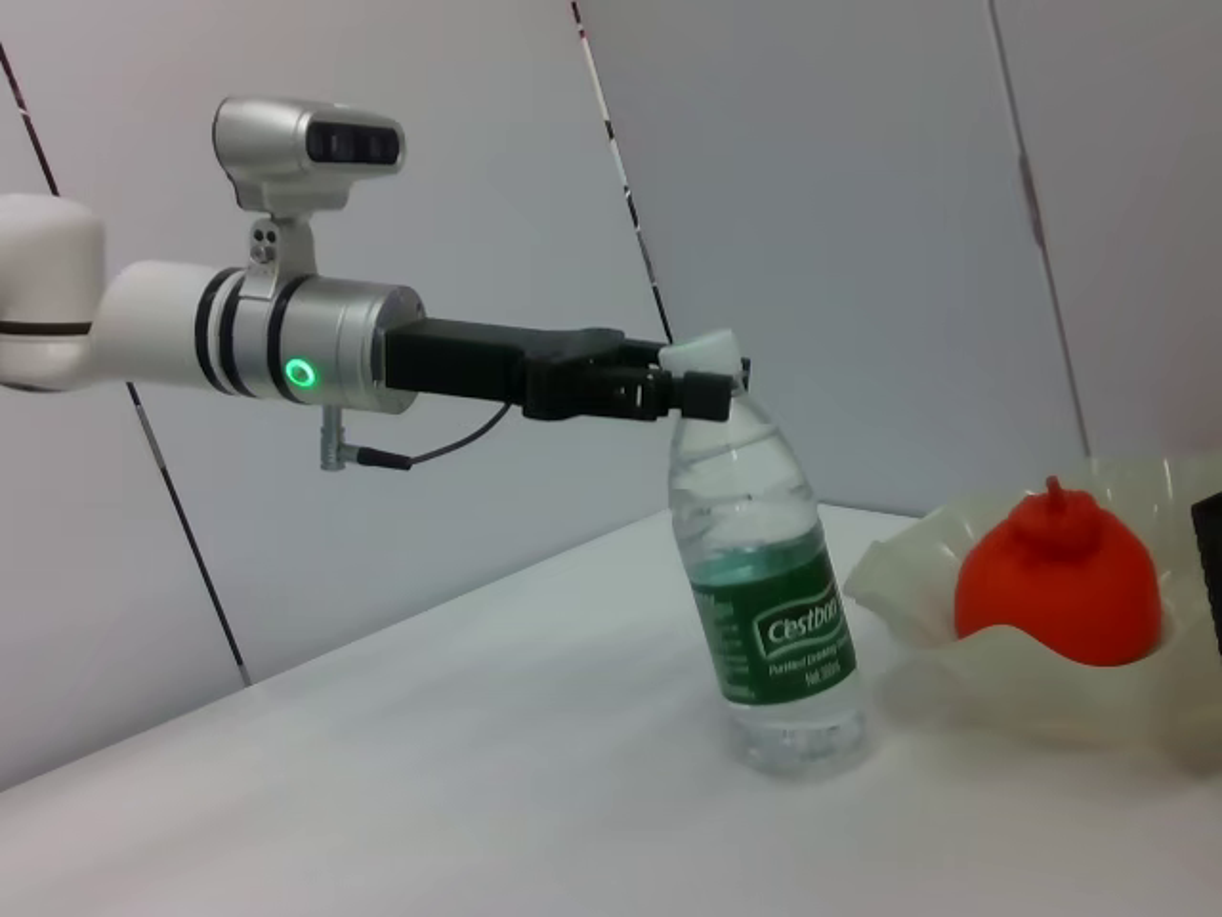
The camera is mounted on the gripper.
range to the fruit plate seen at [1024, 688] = 43.8 centimeters.
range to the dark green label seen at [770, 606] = 45.2 centimeters.
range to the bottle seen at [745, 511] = 45.0 centimeters.
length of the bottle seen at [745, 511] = 18.3 centimeters.
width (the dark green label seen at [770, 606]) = 5.5 centimeters.
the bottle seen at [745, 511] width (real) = 5.5 centimeters.
